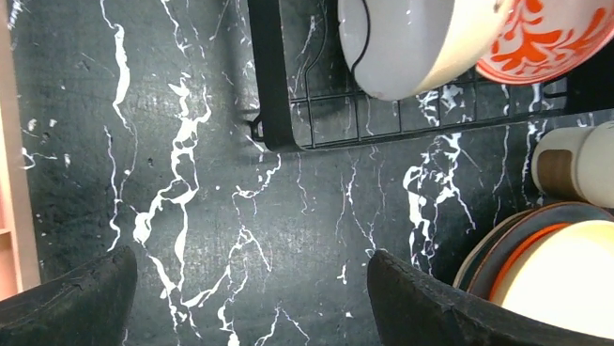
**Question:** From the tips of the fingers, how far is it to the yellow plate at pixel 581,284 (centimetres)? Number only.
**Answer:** 35.3

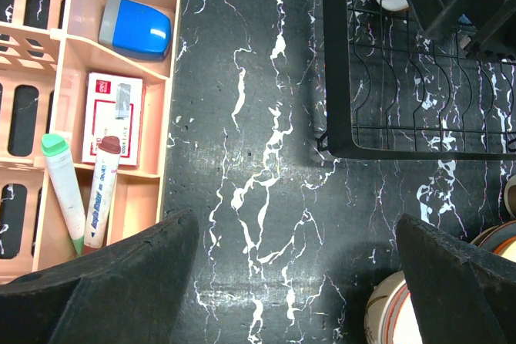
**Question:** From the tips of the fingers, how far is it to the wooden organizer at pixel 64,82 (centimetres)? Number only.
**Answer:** 17.8

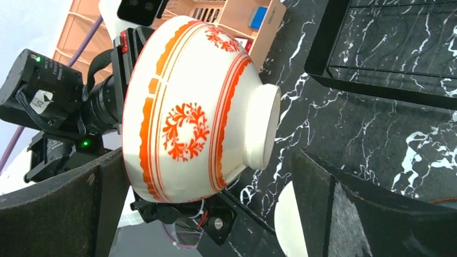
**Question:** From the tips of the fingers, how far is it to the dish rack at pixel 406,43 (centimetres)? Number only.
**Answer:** 34.3

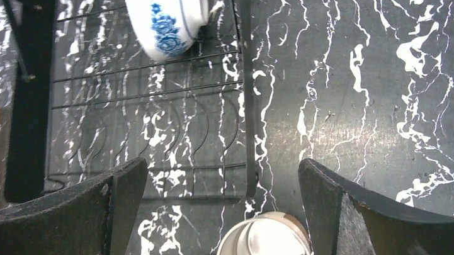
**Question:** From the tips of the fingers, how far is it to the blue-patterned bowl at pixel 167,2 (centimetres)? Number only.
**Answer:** 17.3

